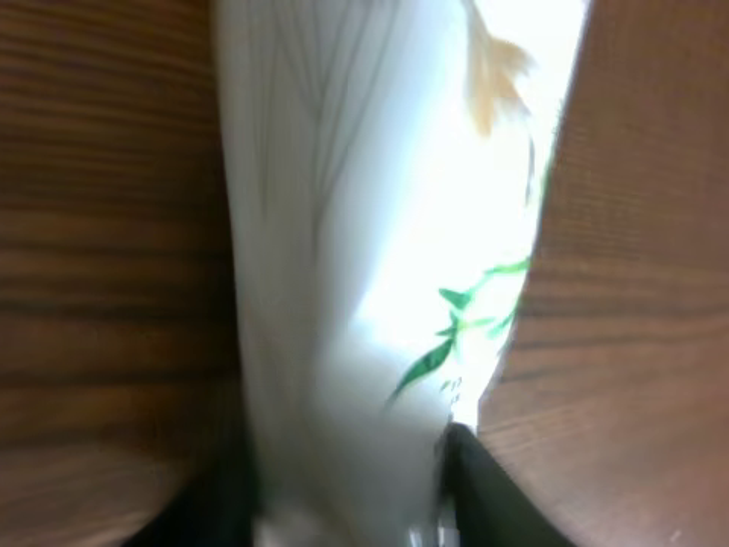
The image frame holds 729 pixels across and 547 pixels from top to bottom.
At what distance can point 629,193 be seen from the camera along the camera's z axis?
0.513ft

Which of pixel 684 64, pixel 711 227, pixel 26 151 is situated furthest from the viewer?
pixel 711 227

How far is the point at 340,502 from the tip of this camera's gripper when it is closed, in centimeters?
2.0

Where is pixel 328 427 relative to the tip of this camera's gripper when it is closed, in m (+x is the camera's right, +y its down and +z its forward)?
(-0.001, -0.012, -0.022)

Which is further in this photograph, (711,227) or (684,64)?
(711,227)

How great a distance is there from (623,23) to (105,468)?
0.542ft

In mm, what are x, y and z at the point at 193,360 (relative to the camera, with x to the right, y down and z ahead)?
(-31, 16, 88)

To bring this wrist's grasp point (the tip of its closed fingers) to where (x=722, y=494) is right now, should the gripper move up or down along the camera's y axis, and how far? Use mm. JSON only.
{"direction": "down", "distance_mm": 79}

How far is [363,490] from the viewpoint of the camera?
0.075 m

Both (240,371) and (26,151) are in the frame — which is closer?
(26,151)

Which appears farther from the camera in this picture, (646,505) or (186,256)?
(646,505)

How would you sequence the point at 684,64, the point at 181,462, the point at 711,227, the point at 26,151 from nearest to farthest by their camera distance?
the point at 26,151 < the point at 181,462 < the point at 684,64 < the point at 711,227

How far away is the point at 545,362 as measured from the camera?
0.149m

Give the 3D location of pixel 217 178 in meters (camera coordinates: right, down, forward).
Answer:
(-0.025, -0.016, 0.084)

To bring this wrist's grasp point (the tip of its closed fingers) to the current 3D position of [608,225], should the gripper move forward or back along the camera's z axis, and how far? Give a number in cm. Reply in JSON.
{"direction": "forward", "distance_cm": 5.8}

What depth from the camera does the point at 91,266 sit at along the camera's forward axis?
0.246 feet

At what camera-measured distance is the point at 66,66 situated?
0.068 meters

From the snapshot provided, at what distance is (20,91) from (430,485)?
3.32 inches

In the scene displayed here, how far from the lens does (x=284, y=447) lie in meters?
0.075

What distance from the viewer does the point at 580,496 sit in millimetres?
176

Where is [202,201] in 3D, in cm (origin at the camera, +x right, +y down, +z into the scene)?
(-2.8, -1.2, 8.3)

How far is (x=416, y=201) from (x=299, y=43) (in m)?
0.027

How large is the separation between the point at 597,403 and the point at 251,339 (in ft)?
0.458

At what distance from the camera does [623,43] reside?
14.0 centimetres

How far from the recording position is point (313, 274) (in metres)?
0.071

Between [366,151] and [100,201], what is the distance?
0.042 m

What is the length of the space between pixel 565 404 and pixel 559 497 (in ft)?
0.116
